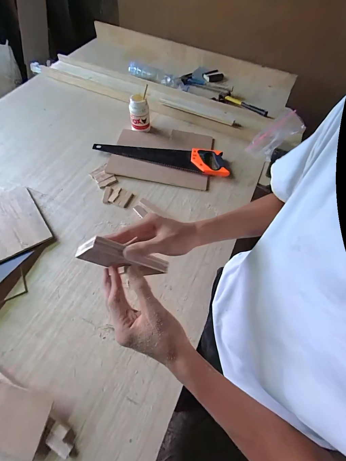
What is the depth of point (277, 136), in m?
0.86
